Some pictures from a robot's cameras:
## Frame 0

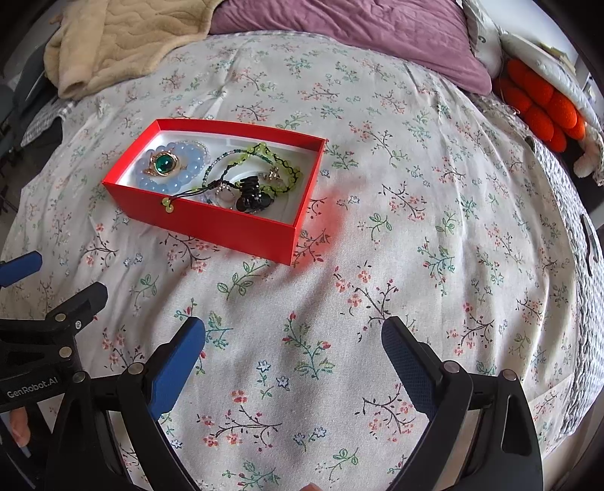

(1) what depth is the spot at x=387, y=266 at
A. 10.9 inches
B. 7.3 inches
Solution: B.
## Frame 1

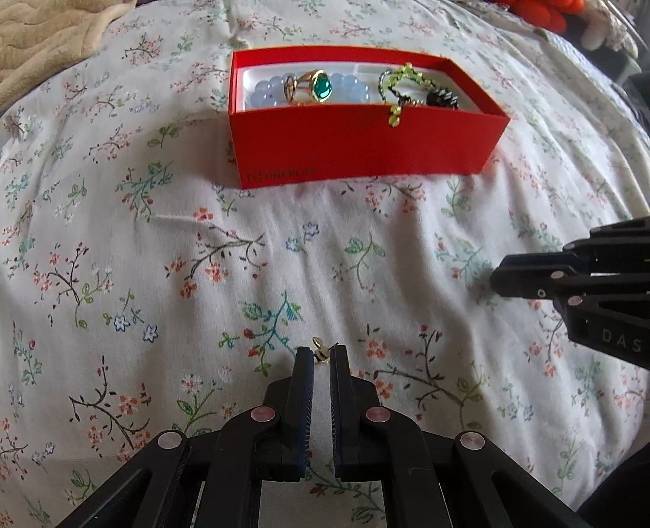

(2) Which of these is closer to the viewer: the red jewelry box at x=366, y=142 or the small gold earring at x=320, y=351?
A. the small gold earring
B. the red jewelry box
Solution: A.
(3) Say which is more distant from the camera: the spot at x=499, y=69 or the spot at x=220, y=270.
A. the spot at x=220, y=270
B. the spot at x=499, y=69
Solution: B.
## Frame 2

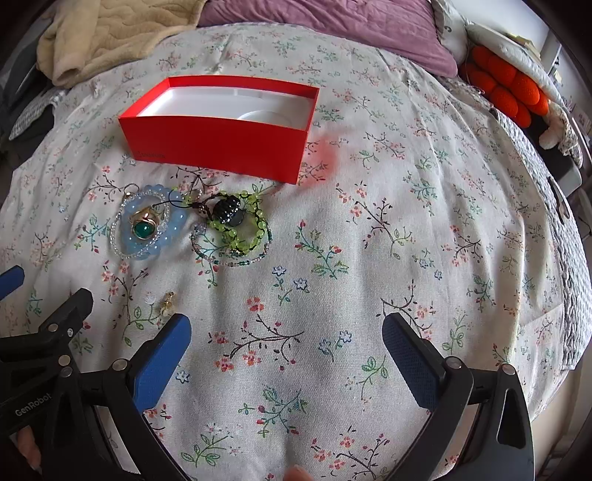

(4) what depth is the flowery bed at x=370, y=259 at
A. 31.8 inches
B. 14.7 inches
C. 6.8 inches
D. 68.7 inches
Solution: C.
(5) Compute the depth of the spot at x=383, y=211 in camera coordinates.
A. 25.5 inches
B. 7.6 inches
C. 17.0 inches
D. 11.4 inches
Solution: B.
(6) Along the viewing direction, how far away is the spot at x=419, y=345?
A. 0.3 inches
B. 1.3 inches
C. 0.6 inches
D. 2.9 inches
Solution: D.
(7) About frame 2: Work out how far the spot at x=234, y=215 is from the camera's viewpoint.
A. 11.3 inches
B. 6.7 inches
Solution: B.
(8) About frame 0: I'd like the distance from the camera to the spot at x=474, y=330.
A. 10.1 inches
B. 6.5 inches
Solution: B.
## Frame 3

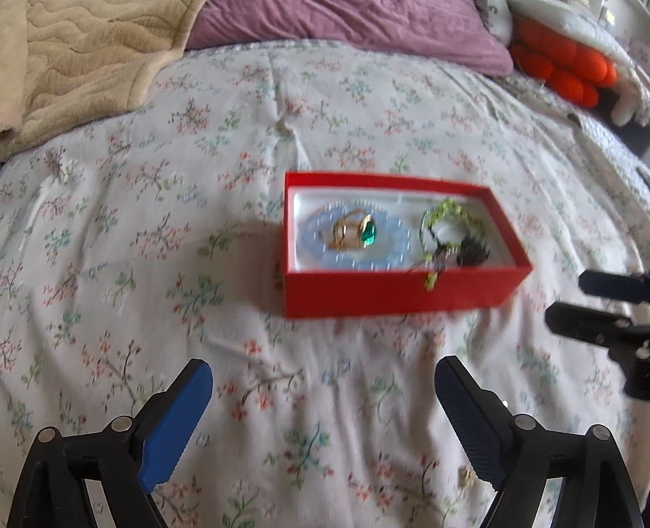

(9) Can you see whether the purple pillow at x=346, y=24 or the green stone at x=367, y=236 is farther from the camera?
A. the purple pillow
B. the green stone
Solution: A.
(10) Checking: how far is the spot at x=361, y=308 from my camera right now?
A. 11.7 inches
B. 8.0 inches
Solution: B.
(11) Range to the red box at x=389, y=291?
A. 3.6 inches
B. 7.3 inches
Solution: B.
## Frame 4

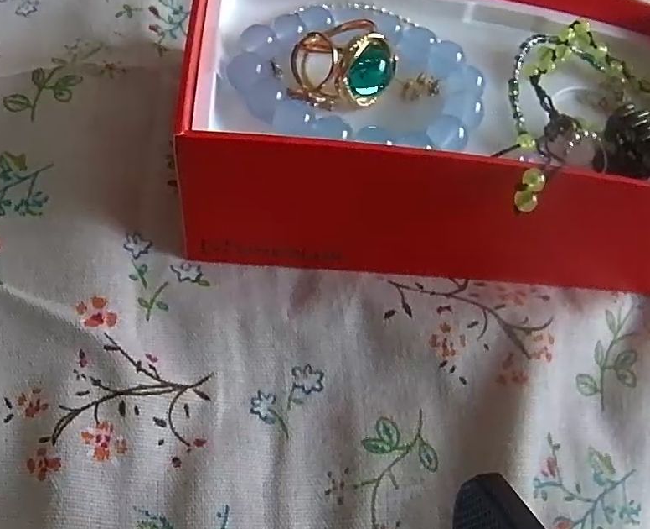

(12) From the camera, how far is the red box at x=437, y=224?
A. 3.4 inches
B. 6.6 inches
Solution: B.
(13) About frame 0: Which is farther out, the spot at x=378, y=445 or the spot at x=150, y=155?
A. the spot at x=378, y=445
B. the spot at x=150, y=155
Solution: B.
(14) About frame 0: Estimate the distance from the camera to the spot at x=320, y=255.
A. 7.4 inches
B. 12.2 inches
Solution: A.
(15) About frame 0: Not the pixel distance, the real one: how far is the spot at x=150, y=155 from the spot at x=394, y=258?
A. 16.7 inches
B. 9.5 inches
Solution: B.
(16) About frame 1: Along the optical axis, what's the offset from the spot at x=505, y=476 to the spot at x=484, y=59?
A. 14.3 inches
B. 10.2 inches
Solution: B.
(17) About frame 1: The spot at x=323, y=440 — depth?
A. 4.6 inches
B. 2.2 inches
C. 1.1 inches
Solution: A.
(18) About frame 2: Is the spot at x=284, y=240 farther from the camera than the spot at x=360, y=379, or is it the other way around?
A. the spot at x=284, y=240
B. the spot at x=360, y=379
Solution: A.
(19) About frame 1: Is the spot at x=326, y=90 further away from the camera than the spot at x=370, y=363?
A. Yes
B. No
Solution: A.
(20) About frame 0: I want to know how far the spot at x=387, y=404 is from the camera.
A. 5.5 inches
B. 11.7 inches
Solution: A.
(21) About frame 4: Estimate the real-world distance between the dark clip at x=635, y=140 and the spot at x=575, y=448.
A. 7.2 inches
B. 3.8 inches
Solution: B.
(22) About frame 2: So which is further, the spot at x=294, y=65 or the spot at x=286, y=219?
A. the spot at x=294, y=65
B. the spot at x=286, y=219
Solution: A.
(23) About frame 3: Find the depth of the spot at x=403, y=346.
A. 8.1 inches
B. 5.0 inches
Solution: A.
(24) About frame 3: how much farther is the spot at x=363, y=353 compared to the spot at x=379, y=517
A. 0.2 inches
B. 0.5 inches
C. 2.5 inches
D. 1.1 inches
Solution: C.
